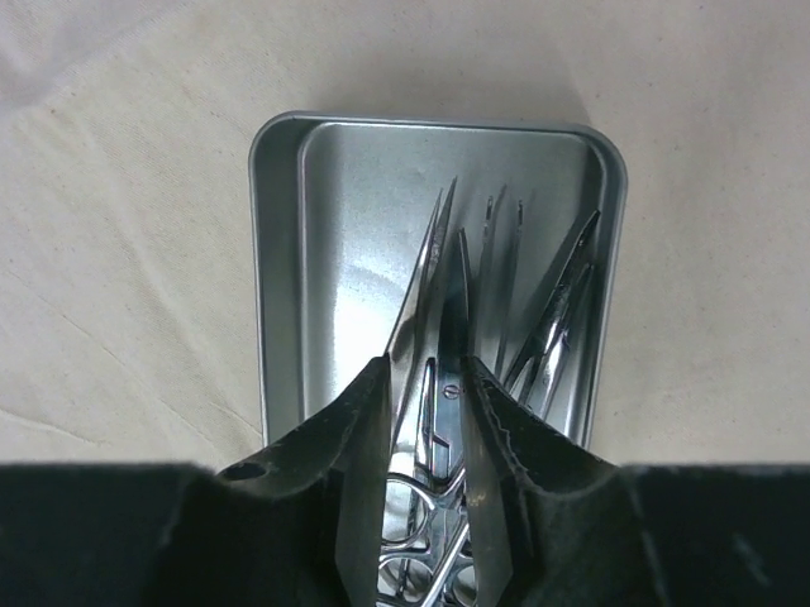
Checking the grey metal tray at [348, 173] against the beige cloth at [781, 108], the one nearer my gripper is the grey metal tray.
